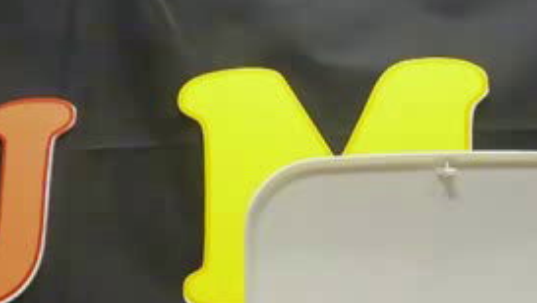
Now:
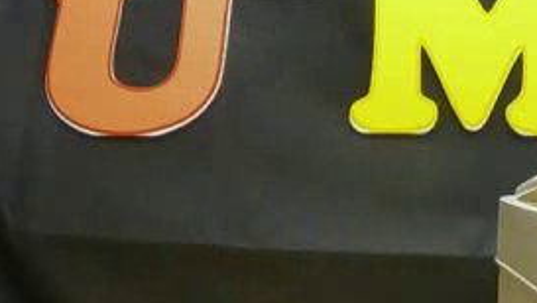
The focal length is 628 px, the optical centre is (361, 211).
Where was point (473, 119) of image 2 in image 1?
hidden
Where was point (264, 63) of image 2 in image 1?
[89, 229]
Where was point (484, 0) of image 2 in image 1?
[333, 142]
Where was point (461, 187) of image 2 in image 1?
out of view
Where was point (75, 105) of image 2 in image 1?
out of view
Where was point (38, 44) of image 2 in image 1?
out of view
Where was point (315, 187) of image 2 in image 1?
out of view
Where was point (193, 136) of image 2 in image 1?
out of view
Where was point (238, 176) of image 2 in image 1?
out of view
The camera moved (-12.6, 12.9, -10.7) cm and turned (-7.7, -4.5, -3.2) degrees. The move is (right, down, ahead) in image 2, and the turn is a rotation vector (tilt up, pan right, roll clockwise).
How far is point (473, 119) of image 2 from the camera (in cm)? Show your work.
Same point in image 1: hidden, so can't triangulate
Depth: about 75.2 cm
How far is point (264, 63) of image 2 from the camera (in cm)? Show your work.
Same point in image 1: (89, 229)
Lens distortion: too large to triangulate
Depth: about 75.8 cm
